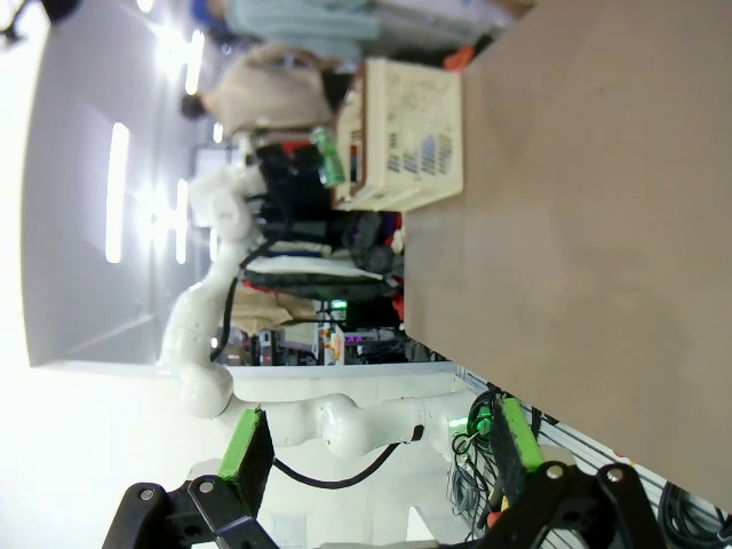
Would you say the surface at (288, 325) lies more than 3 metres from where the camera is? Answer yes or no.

No

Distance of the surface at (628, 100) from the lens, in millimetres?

362 millimetres

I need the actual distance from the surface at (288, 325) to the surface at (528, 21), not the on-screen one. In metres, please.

1.541 metres

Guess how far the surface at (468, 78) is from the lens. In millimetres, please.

738 millimetres

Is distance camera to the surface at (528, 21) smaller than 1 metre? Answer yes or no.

Yes

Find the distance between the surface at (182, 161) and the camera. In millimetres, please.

3547 millimetres

